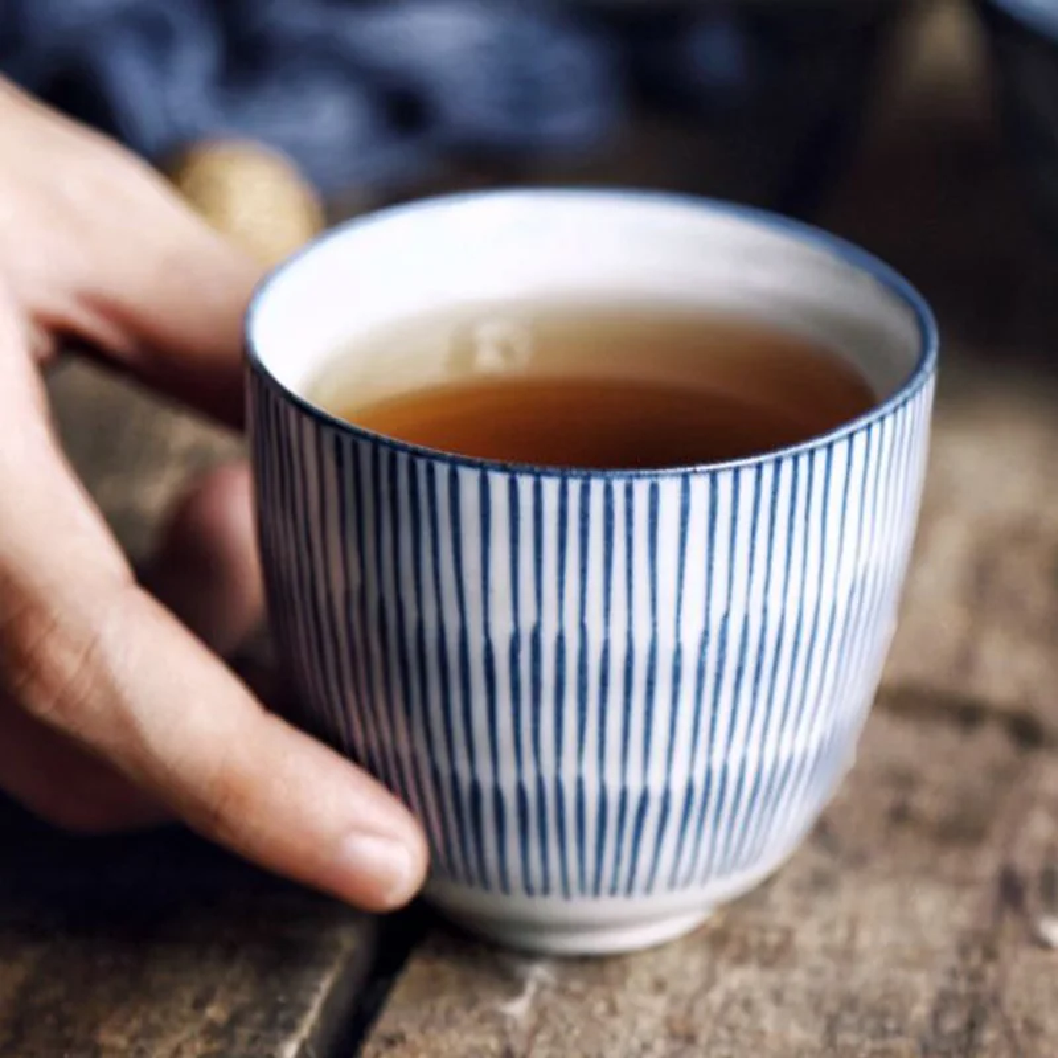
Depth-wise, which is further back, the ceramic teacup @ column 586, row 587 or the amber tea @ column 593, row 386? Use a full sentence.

Comparing the amber tea @ column 593, row 386 and the ceramic teacup @ column 586, row 587, the more distant object is the amber tea.

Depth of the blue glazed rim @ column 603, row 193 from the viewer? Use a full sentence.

The blue glazed rim @ column 603, row 193 is at a depth of 36.8 cm.

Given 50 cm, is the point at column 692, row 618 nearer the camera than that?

yes

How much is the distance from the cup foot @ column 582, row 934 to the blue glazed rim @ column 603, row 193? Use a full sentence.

The blue glazed rim @ column 603, row 193 lies at a distance from the cup foot @ column 582, row 934 of about 9.8 cm.

